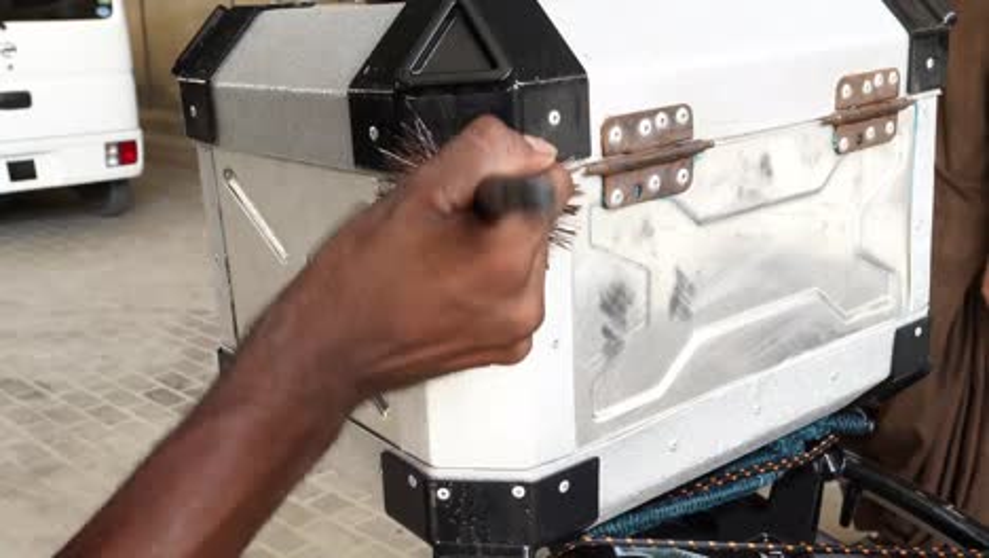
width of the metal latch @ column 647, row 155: 2.6 in
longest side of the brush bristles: 5.4 in
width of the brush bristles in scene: 2.0 in
